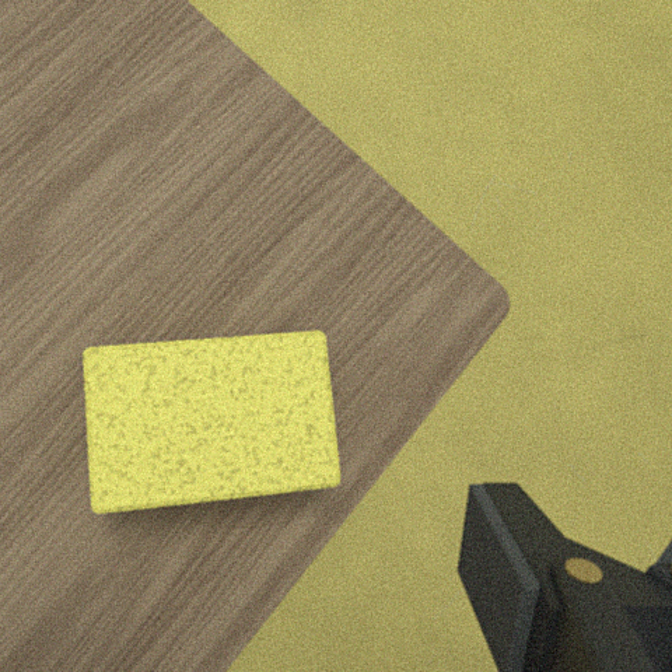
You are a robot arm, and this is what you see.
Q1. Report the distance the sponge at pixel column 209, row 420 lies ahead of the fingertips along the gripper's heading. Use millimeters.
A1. 106 mm.

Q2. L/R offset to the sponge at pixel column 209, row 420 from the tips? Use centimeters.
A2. 1.2 cm left.

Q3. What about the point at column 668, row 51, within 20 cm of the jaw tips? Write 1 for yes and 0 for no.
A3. 0

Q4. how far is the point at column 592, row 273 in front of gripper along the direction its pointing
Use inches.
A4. 7.9 in.

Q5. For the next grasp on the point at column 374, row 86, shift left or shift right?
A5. Right.

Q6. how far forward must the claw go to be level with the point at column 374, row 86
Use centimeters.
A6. 23.2 cm.

